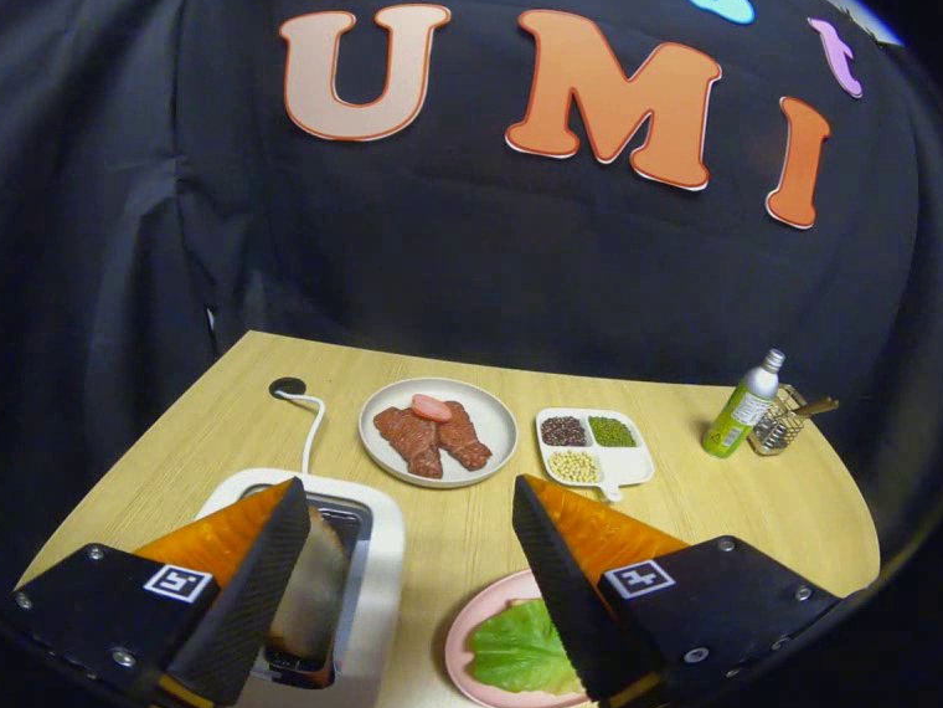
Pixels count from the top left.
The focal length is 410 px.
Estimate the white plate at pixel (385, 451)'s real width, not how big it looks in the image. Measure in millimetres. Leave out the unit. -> 195
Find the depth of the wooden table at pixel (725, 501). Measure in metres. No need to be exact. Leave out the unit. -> 0.36
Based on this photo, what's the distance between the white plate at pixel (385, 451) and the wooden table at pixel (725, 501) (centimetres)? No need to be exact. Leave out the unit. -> 46
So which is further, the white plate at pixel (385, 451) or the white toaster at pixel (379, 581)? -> white plate
